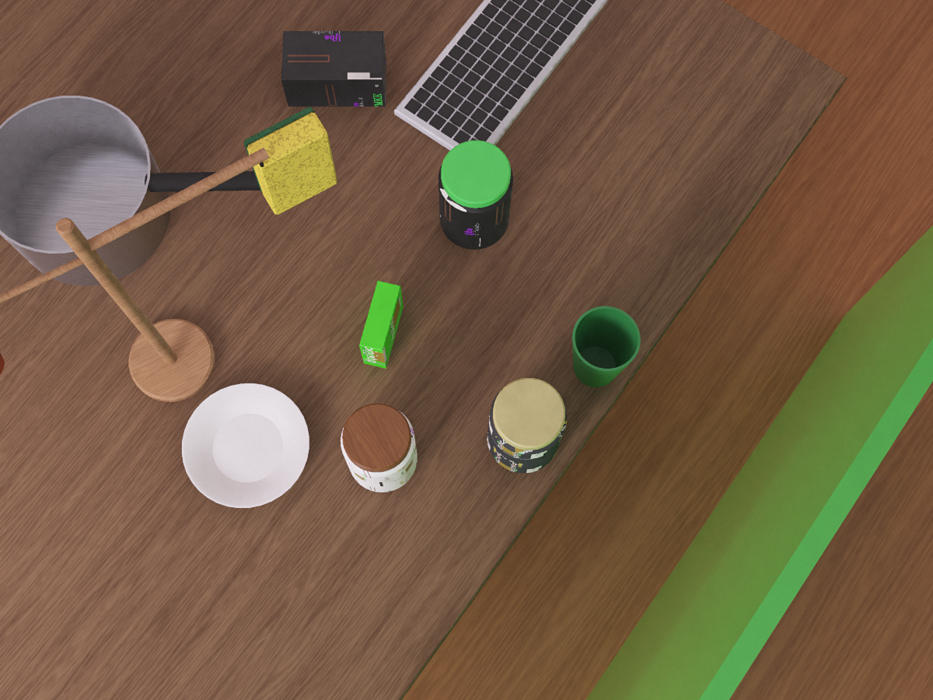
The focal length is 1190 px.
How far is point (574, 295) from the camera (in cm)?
146.4
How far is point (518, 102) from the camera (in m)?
1.524
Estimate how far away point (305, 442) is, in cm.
138.6
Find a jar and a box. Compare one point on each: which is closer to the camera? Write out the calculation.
Jar: at (379, 447), depth ≈ 128.3 cm
Box: at (334, 68), depth ≈ 147.4 cm
Compare the depths: 128.3 < 147.4
Closer to the camera: jar
